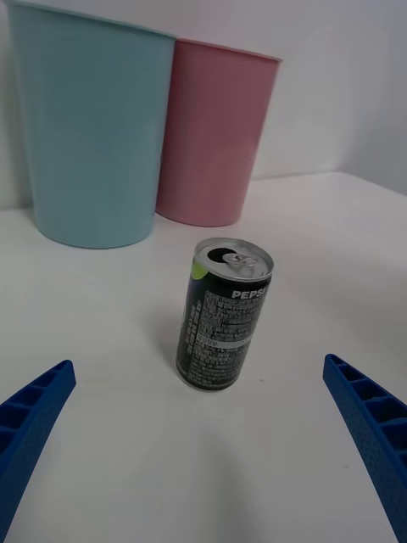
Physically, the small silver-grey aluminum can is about 11.4cm in length.
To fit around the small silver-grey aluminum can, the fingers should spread 4.9cm.
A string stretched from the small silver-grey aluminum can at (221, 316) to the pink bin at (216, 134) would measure 29.0cm.
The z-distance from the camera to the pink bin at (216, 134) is 41.8cm.
